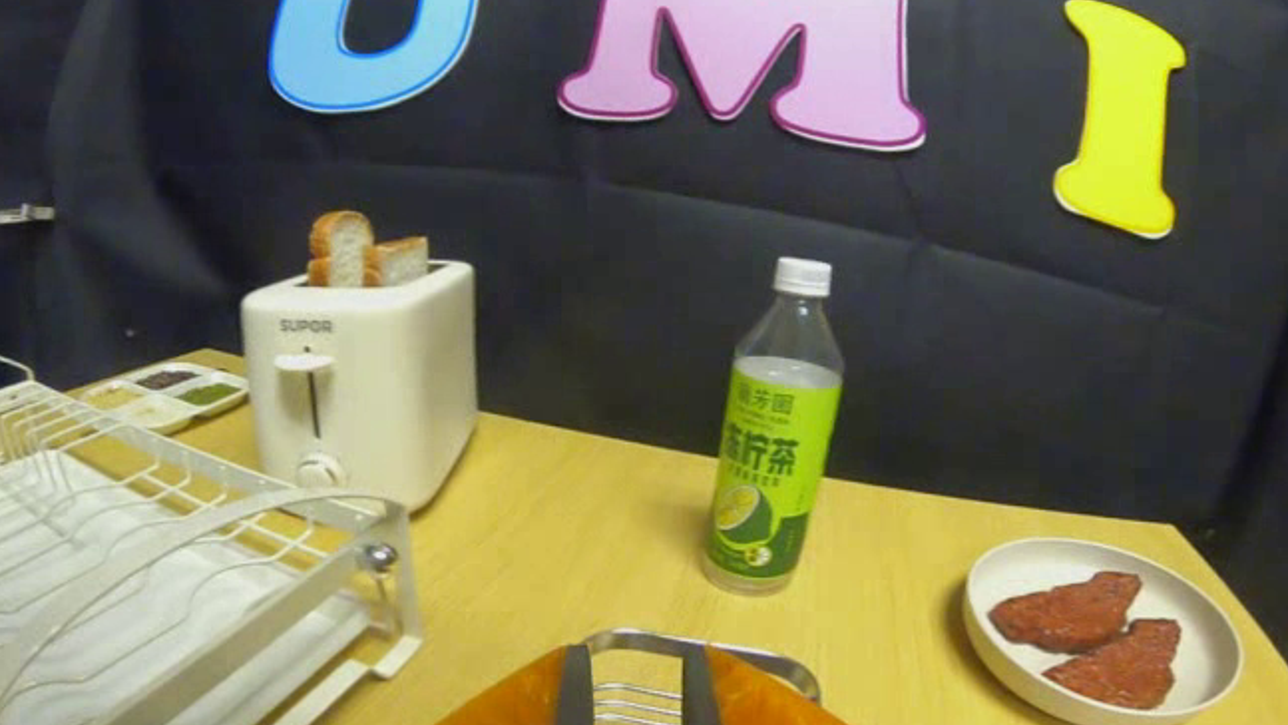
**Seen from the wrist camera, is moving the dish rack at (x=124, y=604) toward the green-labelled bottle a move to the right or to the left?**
right

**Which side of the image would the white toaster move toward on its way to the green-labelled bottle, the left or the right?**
right

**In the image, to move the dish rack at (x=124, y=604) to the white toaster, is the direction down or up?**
up

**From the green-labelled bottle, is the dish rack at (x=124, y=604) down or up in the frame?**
down

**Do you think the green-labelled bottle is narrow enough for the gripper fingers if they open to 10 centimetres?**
yes

